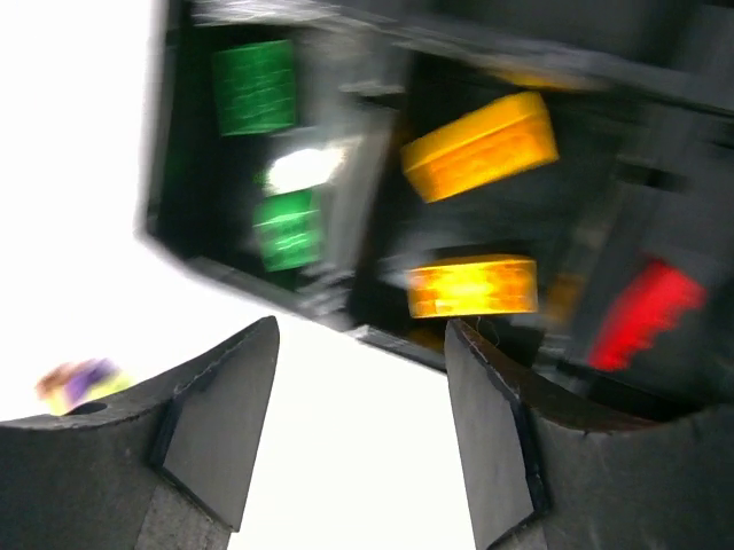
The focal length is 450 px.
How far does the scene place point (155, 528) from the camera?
0.241ft

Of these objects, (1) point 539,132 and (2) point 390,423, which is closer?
(1) point 539,132

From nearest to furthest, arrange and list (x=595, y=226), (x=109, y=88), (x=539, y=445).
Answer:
(x=539, y=445) → (x=595, y=226) → (x=109, y=88)

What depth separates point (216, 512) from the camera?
3.73 inches

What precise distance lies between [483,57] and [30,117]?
0.378 meters

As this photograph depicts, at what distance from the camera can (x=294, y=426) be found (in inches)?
14.53

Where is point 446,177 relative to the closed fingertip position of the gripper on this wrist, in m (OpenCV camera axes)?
(0.045, -0.072, 0.102)

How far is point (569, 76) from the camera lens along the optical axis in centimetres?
17.4

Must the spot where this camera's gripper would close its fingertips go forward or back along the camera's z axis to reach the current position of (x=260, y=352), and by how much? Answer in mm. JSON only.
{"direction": "back", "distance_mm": 20}

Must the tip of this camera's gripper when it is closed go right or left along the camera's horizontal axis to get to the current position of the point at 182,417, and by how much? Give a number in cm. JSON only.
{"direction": "left", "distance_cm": 2.9}

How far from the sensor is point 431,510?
1.139ft

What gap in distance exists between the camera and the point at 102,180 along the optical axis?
1.187 feet

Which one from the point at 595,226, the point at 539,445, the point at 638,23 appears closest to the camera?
the point at 539,445

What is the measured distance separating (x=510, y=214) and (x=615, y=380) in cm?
11.9

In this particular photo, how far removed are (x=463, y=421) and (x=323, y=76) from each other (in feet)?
0.709

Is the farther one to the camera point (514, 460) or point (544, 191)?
point (544, 191)

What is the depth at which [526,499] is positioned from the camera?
0.218ft

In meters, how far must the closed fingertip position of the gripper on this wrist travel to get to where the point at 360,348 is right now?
0.182

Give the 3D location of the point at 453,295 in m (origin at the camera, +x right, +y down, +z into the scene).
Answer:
(0.046, 0.013, 0.268)

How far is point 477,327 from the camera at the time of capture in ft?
0.943

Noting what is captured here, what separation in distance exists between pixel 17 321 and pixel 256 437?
46.2cm

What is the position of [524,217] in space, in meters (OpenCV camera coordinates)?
(0.088, -0.033, 0.266)

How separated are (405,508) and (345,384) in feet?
0.371

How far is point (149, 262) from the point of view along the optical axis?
370mm

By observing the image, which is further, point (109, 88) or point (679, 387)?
point (109, 88)

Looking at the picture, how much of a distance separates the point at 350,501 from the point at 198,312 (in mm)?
200

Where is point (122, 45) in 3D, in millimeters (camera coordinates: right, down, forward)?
(-182, -163, 320)
